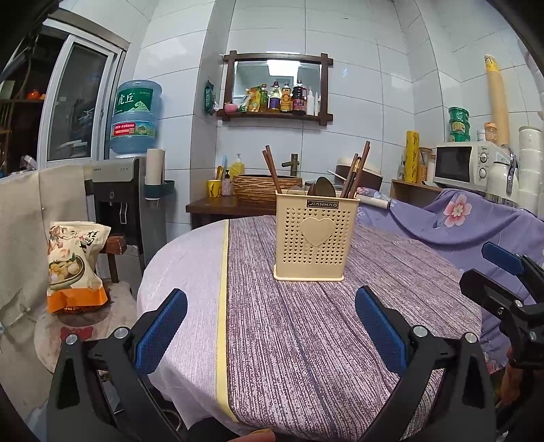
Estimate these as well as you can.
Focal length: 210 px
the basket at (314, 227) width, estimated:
130 mm
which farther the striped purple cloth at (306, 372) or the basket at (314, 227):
The basket
